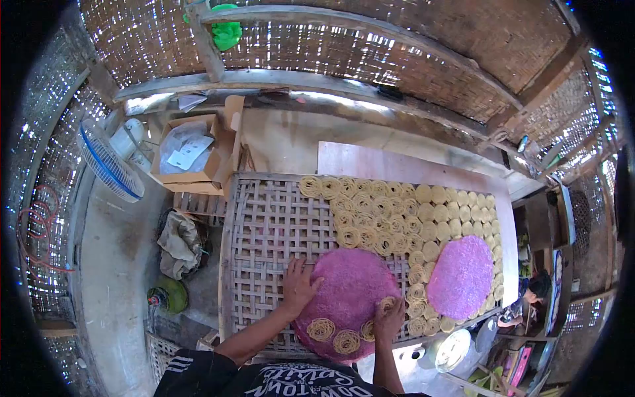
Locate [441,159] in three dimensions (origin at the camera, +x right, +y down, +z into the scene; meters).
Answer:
(0.640, -0.189, 0.908)

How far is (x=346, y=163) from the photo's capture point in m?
0.73

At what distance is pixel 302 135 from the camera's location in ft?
2.82

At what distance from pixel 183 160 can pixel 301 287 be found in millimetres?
637

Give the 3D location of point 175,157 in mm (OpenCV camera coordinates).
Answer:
(-571, -150, 650)

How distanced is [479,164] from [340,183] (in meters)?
0.90

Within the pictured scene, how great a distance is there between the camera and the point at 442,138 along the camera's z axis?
816 millimetres

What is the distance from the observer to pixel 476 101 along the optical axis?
64.1 centimetres

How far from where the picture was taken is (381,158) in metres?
0.77

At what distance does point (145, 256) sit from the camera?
35.26 inches

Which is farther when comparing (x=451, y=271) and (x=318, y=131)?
(x=318, y=131)

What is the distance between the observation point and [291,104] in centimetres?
71.8

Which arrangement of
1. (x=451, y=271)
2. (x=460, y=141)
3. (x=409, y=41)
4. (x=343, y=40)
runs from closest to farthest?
1. (x=409, y=41)
2. (x=343, y=40)
3. (x=451, y=271)
4. (x=460, y=141)

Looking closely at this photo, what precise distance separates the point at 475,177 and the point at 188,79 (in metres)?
1.38

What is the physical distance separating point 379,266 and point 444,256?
263mm

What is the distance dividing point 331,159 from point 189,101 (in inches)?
24.83

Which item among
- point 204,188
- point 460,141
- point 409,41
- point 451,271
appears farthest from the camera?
point 460,141

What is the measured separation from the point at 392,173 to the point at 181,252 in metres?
1.22

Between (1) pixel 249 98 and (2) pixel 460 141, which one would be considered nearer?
(1) pixel 249 98

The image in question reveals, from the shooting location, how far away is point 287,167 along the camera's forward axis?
1.13 m

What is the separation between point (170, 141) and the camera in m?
0.64

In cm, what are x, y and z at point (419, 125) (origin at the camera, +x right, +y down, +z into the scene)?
(45.6, -31.7, 80.1)
